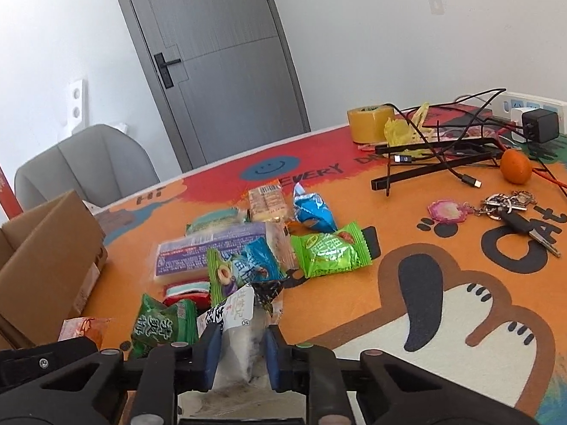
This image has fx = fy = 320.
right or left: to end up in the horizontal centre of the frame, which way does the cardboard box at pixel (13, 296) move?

right

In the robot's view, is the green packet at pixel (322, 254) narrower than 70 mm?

yes

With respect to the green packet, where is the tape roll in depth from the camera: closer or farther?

farther

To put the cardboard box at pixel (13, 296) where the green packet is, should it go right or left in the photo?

right

